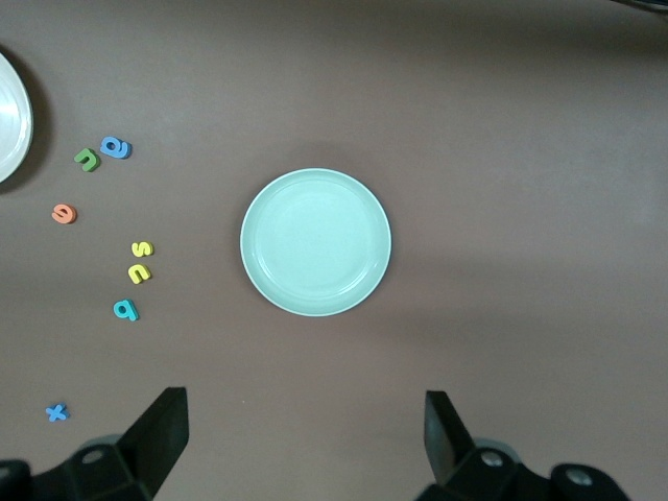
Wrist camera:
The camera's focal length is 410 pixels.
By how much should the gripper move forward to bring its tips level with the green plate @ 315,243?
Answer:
Roughly 39.7 cm ahead of the tips.
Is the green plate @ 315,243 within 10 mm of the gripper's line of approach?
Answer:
No.
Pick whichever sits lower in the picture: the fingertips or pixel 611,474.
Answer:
In the picture, pixel 611,474 appears lower than the fingertips.
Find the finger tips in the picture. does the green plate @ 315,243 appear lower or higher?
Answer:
In the picture, the green plate @ 315,243 appears higher than the finger tips.
